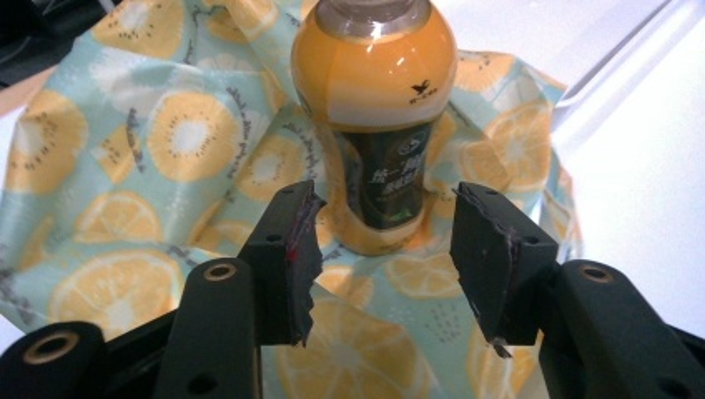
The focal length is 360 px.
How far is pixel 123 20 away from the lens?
0.184m

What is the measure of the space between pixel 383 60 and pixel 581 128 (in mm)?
220

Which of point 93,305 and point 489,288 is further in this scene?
point 93,305

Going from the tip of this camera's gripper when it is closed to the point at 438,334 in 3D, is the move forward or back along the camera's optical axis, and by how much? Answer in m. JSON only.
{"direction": "forward", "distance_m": 0.024}

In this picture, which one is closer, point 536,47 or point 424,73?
point 424,73

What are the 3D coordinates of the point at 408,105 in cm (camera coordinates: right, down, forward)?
(1.8, -3.0, 11.7)

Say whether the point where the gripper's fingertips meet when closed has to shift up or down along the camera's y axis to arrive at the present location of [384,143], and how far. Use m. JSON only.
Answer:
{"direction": "up", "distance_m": 0.028}

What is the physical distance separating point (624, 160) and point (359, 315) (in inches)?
9.27

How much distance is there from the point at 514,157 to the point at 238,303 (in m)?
0.157

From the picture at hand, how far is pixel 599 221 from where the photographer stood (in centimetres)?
22.4

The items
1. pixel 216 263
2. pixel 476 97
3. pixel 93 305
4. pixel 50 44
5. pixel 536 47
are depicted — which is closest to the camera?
pixel 216 263

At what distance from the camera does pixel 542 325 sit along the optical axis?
7.5cm

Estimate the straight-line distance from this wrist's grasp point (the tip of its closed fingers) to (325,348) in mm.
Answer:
44

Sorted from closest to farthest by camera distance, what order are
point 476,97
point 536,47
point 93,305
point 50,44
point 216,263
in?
point 216,263
point 93,305
point 476,97
point 536,47
point 50,44

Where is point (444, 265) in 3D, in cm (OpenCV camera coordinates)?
(4.5, 3.2, 17.8)

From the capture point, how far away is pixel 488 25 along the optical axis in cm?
32.7

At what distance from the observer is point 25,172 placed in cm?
15.2

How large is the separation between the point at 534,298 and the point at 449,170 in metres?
0.129

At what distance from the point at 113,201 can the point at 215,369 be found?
172 mm

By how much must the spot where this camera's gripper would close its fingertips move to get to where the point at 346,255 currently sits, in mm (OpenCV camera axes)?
(-13, 26, 108)

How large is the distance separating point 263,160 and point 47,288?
127mm

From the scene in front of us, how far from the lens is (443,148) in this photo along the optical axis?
0.667ft

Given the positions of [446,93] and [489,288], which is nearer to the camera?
[489,288]

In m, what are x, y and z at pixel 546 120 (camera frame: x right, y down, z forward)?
(0.092, -0.038, 0.170)

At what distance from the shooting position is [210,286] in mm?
67

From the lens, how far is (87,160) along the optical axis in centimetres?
17.6

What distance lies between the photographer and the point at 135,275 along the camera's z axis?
14.5 cm
